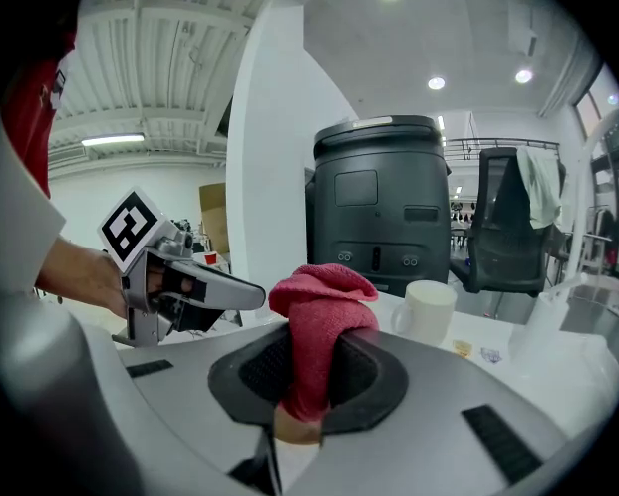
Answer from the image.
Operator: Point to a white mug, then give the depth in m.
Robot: (425, 310), 0.177 m
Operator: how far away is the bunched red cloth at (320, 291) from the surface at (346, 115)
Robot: roughly 3.008 m
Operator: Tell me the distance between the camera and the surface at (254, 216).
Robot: Its depth is about 0.447 m.
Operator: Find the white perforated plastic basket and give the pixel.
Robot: No white perforated plastic basket in view, so I can't say.
